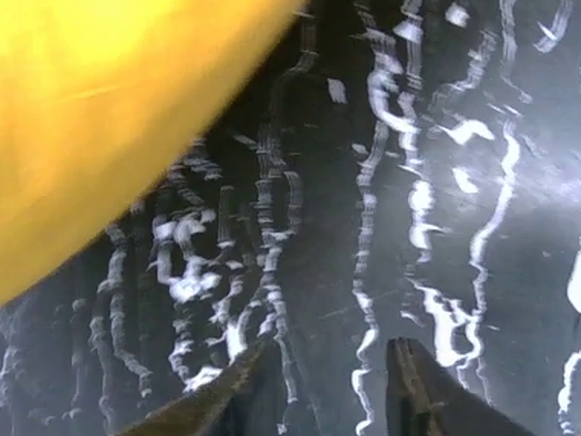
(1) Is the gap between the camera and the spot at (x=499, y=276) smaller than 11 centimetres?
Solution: nope
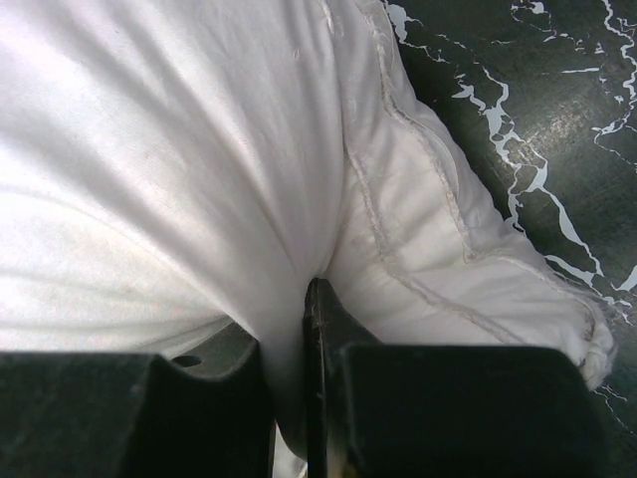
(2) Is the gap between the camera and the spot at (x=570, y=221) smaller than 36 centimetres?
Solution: yep
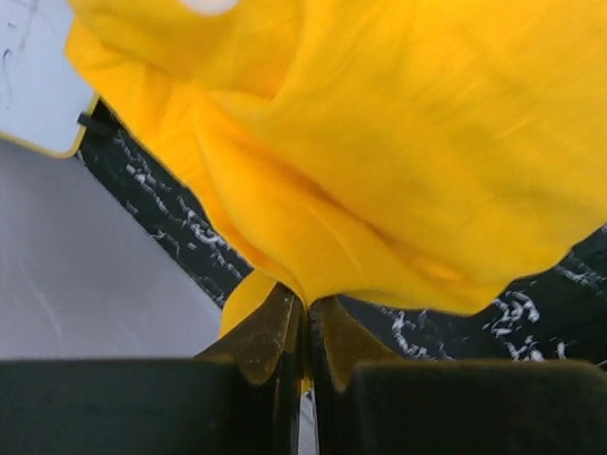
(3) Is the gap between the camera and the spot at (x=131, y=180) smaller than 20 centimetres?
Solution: nope
